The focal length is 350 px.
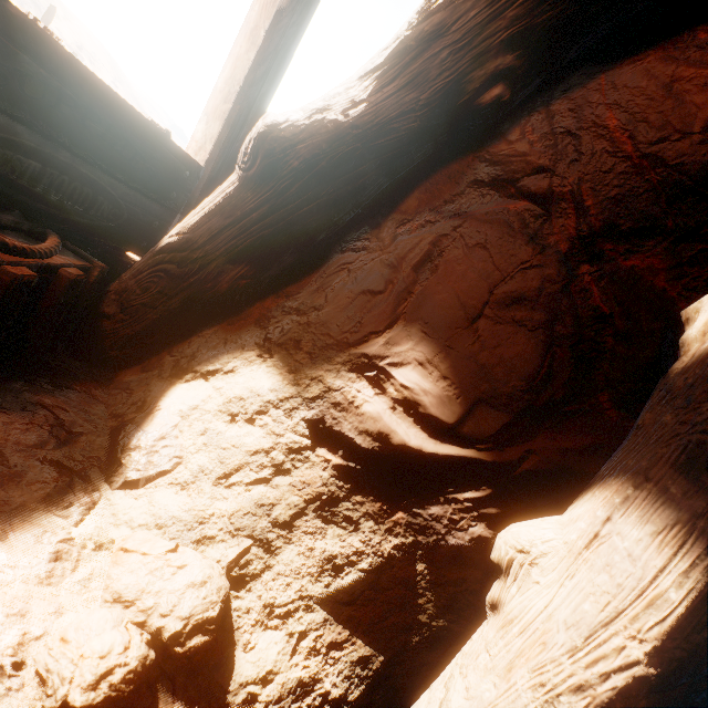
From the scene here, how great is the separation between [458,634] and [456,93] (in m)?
1.79

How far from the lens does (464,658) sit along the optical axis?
0.94 metres

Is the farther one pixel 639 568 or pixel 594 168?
pixel 594 168

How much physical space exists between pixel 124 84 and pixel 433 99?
98267 millimetres

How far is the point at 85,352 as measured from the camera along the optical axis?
1.68 m

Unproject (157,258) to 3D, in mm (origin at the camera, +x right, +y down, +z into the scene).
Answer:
(-839, -409, 1512)

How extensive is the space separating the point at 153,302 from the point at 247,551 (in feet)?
3.73

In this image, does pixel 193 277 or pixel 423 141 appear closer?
pixel 423 141

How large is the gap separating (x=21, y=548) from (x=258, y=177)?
4.34ft

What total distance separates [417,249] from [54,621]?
56.4 inches

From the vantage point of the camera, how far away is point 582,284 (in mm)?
1110

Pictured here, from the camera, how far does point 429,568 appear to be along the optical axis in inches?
43.2

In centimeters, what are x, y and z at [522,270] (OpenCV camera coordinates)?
(56, -28, 117)

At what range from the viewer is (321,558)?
1.07m

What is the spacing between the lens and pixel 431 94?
1.25m

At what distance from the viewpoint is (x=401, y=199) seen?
1.45m

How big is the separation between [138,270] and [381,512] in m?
1.41

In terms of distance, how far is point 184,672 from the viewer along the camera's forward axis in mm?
859

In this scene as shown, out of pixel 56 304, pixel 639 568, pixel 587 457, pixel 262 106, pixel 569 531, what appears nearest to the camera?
pixel 639 568

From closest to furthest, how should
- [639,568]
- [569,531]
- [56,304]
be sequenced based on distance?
[639,568] → [569,531] → [56,304]

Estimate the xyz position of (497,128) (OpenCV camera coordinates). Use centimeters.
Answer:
(54, -85, 133)

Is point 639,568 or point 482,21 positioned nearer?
point 639,568

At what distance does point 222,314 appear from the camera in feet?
5.44
